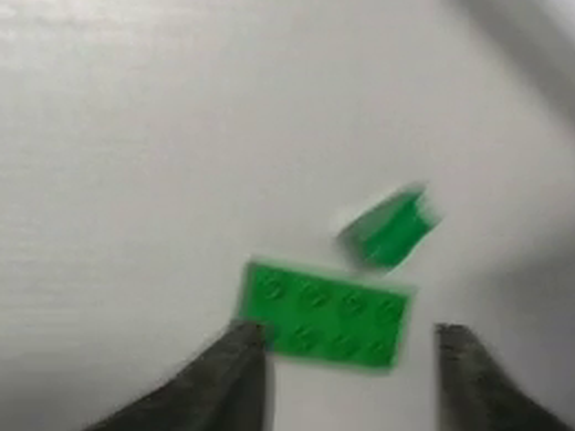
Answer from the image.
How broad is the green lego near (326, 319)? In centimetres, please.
About 3.0 centimetres.
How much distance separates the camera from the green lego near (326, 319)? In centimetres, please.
Close to 31.3 centimetres.
